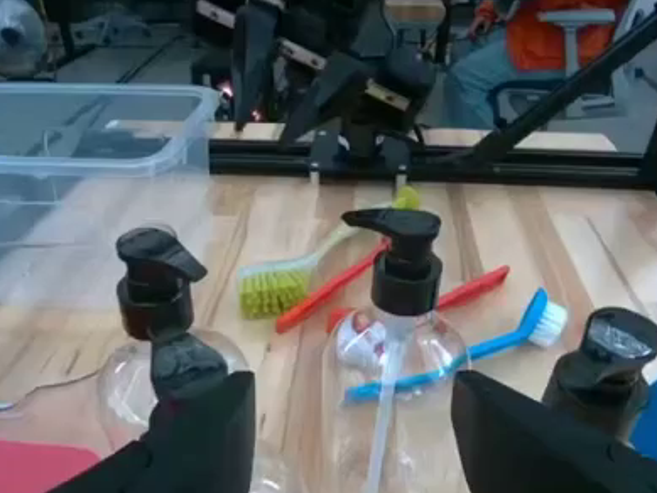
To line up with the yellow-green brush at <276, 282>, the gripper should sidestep left.
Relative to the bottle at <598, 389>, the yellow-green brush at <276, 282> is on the left in the image.
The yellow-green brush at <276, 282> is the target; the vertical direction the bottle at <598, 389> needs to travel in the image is up.
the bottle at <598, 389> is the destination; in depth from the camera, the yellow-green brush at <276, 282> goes closer
